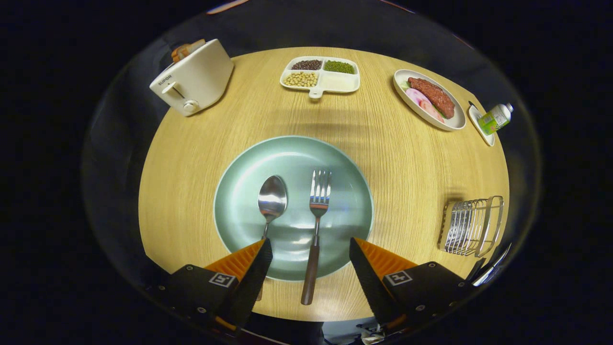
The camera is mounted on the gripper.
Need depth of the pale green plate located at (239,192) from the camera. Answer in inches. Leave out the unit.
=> 8.1
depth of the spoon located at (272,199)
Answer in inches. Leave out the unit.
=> 7.8
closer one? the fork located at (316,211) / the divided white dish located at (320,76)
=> fork
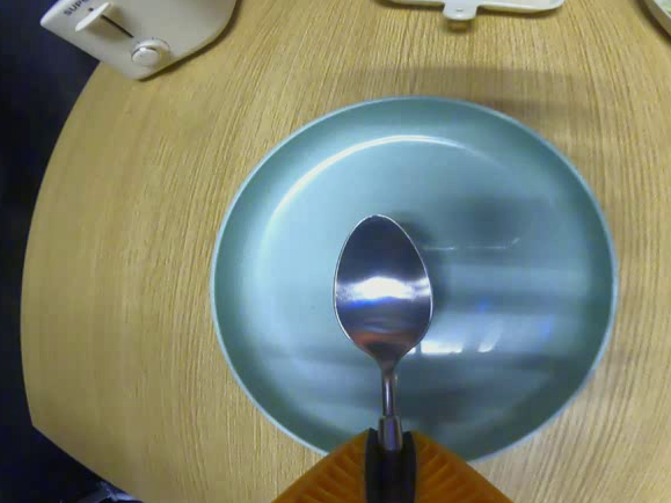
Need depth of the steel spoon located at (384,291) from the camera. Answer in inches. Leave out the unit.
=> 6.3
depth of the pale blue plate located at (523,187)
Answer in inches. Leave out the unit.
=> 7.0
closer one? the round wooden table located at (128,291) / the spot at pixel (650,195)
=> spot at pixel (650,195)
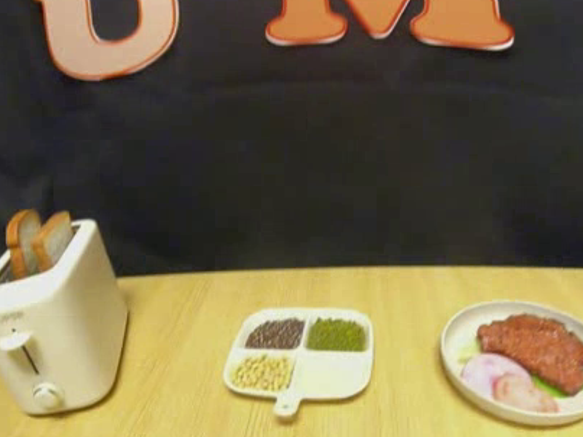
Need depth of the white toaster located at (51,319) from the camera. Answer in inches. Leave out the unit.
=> 15.9
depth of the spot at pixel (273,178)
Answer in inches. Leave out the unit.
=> 30.5
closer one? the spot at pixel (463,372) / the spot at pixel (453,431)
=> spot at pixel (453,431)
